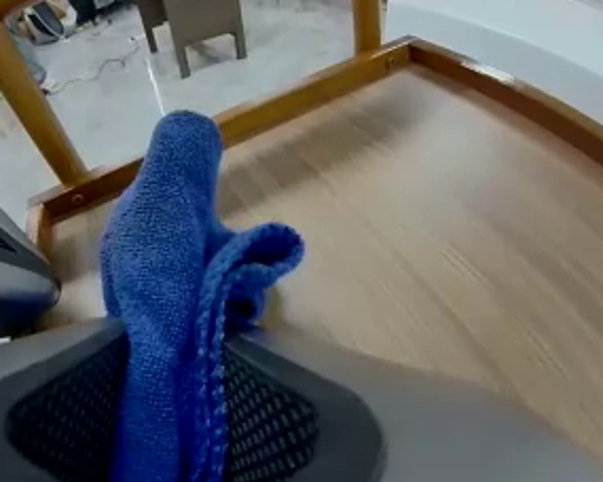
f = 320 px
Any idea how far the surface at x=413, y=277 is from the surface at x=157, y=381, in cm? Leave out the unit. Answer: 9.6
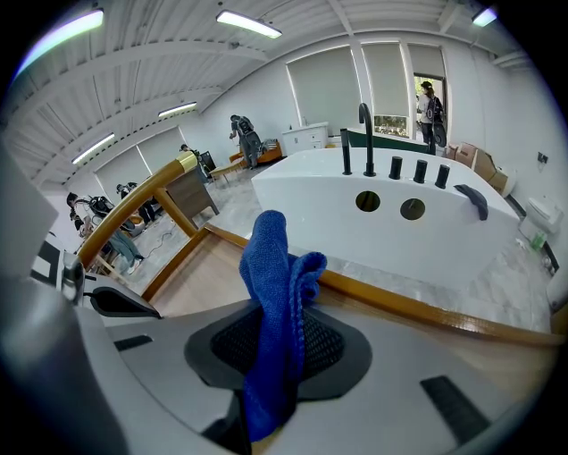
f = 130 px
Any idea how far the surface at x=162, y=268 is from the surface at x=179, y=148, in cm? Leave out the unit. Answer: 587.5
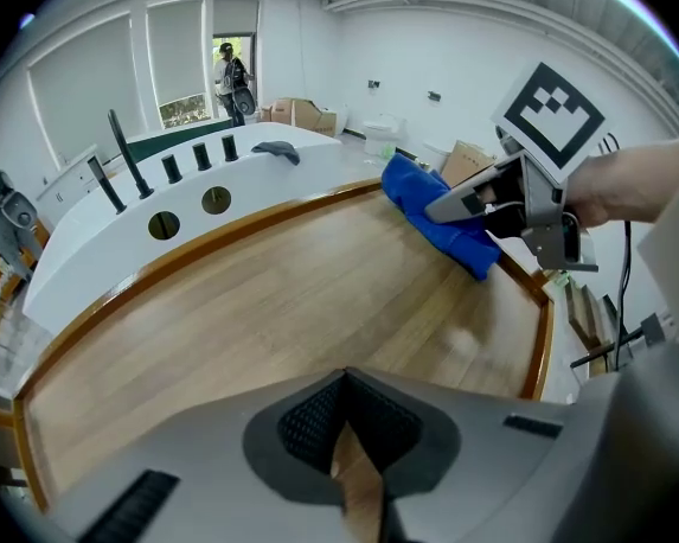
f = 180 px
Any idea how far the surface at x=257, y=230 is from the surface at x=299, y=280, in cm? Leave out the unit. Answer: 7.0
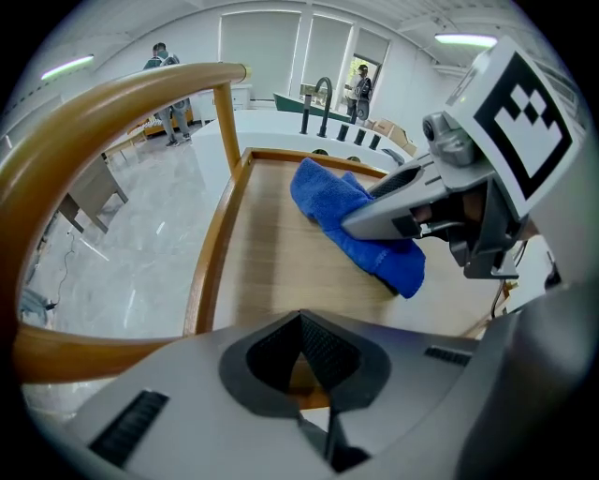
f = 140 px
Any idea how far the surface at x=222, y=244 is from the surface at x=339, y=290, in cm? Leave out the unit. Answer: 11.8
